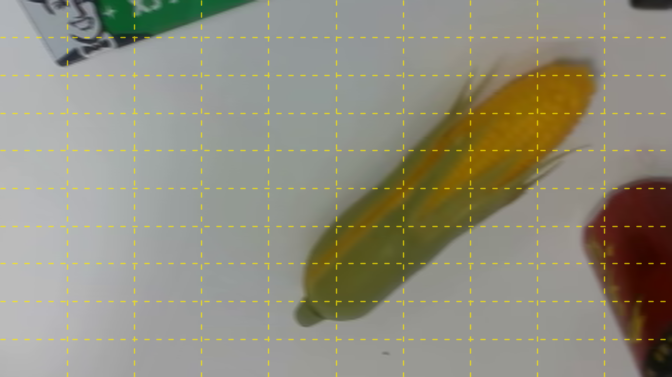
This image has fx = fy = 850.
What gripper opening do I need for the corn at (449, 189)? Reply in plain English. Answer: The width of the corn at (449, 189) is 5.0 cm.
